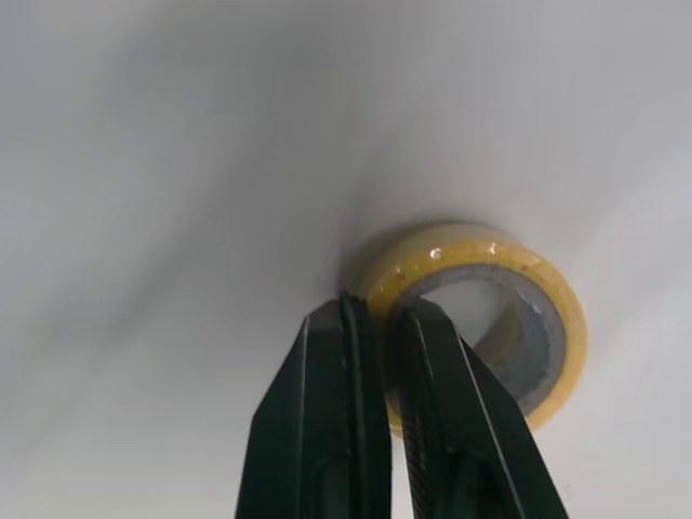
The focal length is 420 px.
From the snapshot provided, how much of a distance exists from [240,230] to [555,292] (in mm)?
66

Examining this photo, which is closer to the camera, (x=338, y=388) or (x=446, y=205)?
(x=338, y=388)

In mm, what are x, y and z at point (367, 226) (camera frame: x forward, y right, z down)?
(93, 4, -8)

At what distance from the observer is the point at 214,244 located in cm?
9.4

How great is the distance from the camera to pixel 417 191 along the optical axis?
90 millimetres

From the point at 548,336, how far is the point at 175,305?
0.08 m

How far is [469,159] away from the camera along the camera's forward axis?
0.09m

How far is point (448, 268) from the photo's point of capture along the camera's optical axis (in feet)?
0.26

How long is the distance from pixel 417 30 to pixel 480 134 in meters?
0.02

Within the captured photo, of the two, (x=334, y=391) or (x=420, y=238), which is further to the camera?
(x=420, y=238)

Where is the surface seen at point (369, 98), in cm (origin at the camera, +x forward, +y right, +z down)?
(8.4, 0.4, -3.3)

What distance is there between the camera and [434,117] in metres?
0.09

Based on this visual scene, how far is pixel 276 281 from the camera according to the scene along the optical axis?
0.10 m

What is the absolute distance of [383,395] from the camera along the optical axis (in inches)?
2.52

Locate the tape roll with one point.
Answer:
[467,243]

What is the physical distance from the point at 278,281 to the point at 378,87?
0.05m

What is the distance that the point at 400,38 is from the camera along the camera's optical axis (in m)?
0.08
